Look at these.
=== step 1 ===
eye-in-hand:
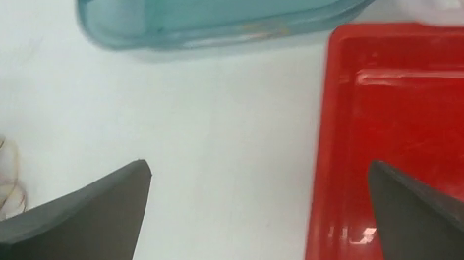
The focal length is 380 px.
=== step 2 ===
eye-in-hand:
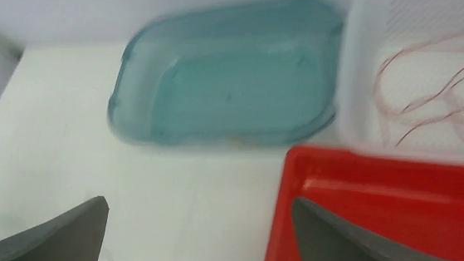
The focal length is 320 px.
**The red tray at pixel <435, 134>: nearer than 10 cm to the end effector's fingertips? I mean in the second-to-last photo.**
no

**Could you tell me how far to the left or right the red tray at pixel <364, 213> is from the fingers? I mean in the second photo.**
21.6 cm to the right

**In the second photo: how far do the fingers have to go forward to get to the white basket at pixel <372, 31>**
roughly 36.0 cm

